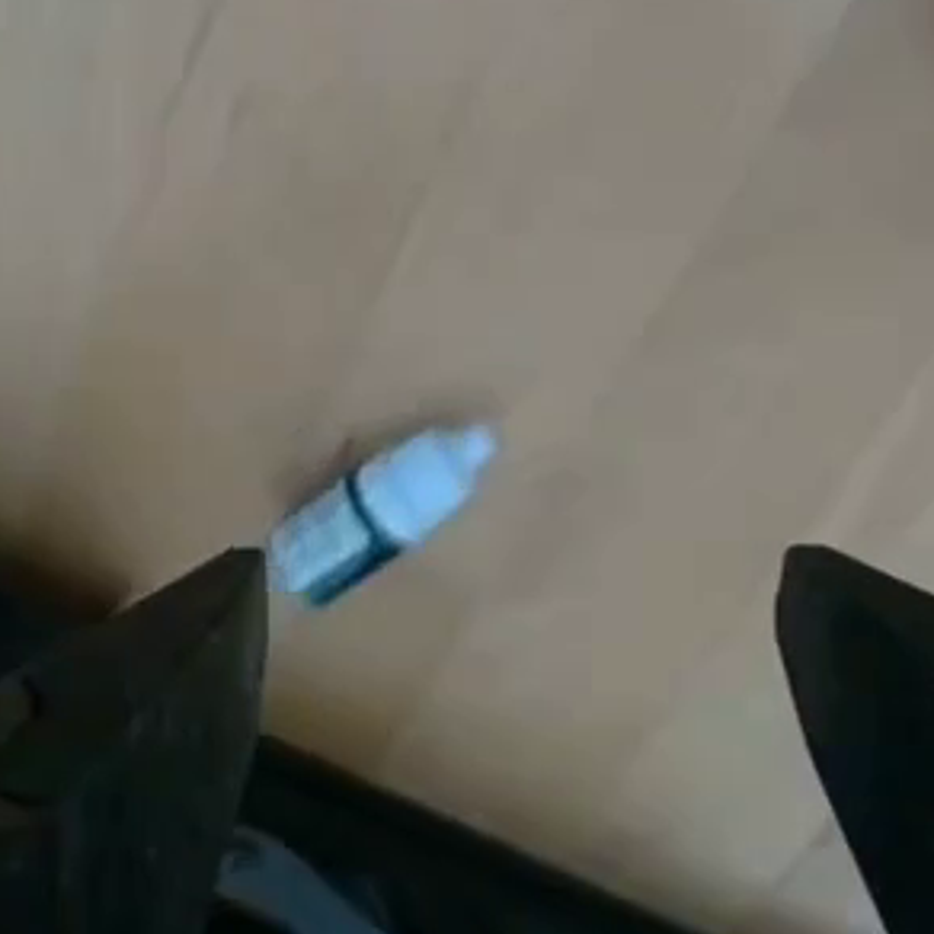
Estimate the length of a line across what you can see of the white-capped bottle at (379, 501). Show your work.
Actual size ≈ 1.8 cm
Edge pixels: (357, 468), (410, 547)
Size in pixels = √((410 − 357)² + (547 − 468)²) = 95 px
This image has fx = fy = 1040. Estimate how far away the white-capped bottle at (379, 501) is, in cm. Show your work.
Distance = focal length × actual size / size in pixels = 1040 × 1.8 / 95 = 19.7 cm
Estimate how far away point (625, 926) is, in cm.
23.0
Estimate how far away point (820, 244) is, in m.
0.175
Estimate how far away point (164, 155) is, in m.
0.179
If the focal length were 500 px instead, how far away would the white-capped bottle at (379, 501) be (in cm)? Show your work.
Distance = focal length × actual size / size in pixels = 500 × 1.8 / 95 = 9.5 cm
